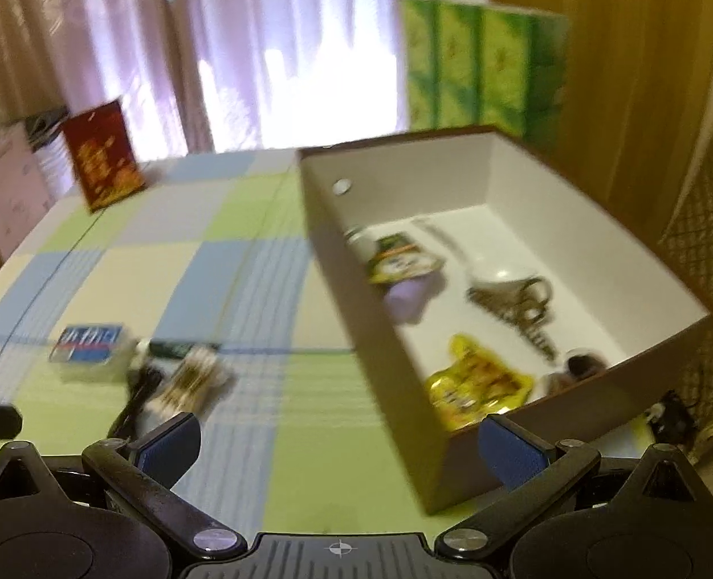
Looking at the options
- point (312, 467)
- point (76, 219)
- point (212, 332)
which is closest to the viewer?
point (312, 467)

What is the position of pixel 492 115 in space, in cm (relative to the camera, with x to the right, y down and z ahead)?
(18.3, -23.5, 52.1)

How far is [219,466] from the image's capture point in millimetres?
288

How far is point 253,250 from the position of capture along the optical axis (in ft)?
1.608

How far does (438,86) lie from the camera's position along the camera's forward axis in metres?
0.580

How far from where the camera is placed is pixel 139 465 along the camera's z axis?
84 mm

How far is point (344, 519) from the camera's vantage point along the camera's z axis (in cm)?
25.8

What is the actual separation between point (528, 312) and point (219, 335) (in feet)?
0.967

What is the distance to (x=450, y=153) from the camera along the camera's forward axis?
1.566 ft

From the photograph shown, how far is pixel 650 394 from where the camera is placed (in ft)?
0.882

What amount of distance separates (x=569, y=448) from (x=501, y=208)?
0.467 metres

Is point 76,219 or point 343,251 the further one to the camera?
point 76,219

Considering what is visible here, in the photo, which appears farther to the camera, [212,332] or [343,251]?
[212,332]

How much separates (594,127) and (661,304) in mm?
527

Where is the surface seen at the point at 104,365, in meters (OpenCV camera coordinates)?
(-0.228, 0.066, 0.334)

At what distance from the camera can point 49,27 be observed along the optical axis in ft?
3.644

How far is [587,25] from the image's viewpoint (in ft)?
1.764

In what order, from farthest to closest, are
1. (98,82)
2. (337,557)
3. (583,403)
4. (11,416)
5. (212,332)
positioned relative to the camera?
1. (98,82)
2. (212,332)
3. (583,403)
4. (11,416)
5. (337,557)

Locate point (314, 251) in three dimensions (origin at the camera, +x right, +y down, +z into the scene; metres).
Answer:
(-0.045, -0.041, 0.457)

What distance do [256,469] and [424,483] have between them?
12.6 cm

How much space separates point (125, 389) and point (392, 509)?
25.8cm

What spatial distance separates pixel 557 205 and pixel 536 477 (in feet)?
1.295

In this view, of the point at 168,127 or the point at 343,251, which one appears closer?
the point at 343,251
